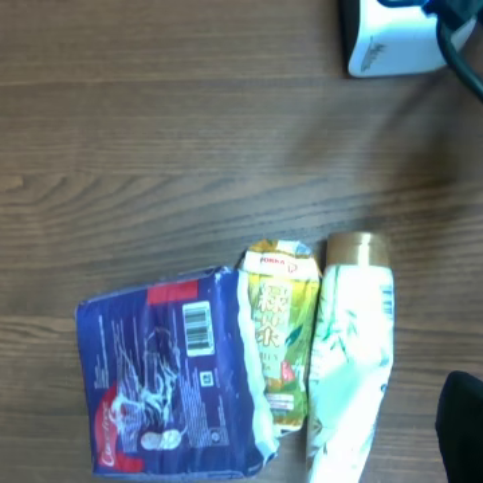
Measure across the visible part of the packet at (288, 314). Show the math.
Actual span ≈ 12.4 cm
Opposite edges: (274, 241), (307, 406)
Span in the image = √((307 − 274)² + (406 − 241)²) = 168 px
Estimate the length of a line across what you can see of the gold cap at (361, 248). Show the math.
Actual span ≈ 4.3 cm
Opposite edges: (328, 247), (387, 250)
Span in the image = √((387 − 328)² + (250 − 247)²) = 59 px
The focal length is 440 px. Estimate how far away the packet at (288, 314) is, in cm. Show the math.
Distance from the camera = focal length × actual span / span in the image = 440 × 12.4 / 168 = 32.5 cm
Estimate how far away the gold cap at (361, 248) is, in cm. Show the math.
Distance from the camera = focal length × actual span / span in the image = 440 × 4.3 / 59 = 32.1 cm
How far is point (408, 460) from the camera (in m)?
0.337
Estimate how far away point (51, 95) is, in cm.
39.9
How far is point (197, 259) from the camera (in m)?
0.369
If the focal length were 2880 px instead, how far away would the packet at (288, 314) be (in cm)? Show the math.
Distance from the camera = focal length × actual span / span in the image = 2880 × 12.4 / 168 = 212.6 cm
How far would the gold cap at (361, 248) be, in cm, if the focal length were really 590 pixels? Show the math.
Distance from the camera = focal length × actual span / span in the image = 590 × 4.3 / 59 = 43.0 cm
